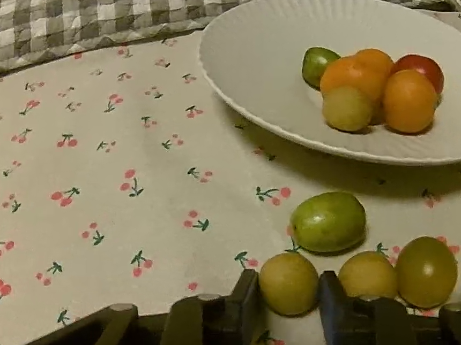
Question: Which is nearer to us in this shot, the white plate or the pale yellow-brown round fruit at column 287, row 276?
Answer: It's the pale yellow-brown round fruit.

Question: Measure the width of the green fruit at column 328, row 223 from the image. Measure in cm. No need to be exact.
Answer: Around 3 centimeters, I'd say.

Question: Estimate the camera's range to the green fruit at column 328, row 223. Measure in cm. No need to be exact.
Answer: Maybe 18 centimeters.

